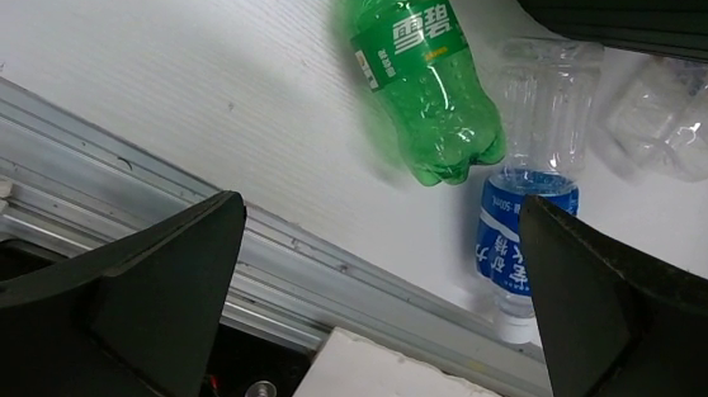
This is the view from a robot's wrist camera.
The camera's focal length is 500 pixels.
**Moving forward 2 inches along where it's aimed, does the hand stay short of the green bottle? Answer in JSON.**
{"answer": true}

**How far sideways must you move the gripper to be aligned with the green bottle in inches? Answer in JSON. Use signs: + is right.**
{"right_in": 0.5}

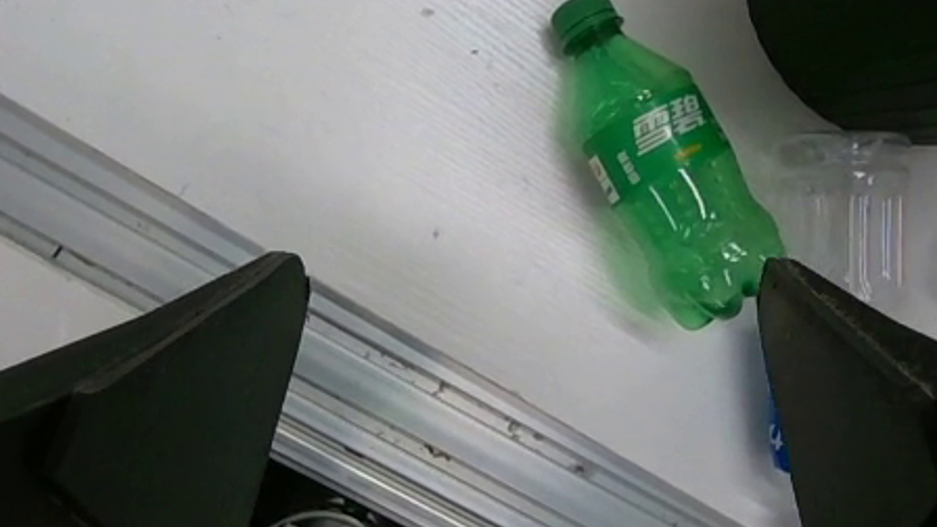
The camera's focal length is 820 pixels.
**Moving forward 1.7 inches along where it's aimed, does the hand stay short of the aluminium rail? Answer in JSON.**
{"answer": true}

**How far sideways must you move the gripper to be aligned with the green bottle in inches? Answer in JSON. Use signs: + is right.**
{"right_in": 1.9}

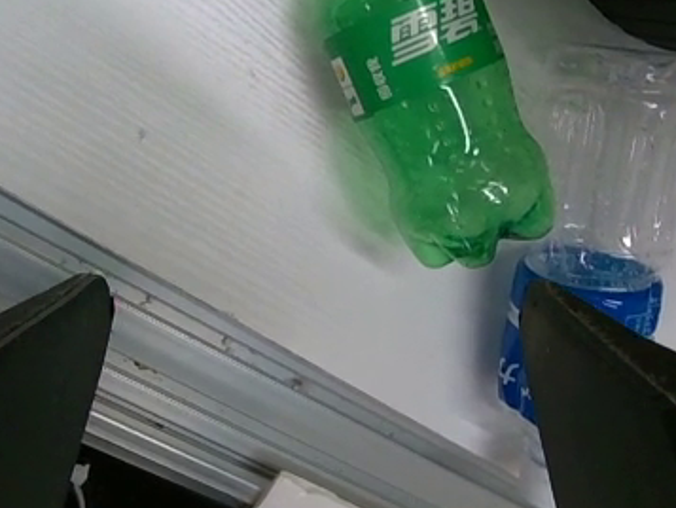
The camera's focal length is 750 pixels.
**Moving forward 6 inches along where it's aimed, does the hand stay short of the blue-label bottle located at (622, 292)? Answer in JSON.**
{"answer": false}

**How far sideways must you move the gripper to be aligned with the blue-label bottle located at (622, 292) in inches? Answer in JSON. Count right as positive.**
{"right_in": 4.7}

